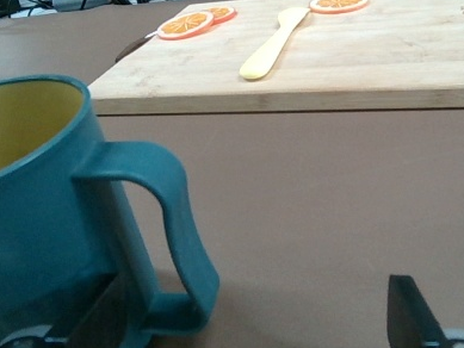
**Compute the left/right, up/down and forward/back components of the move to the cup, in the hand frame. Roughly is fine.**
Go 6 cm to the left, 4 cm up and 4 cm back.

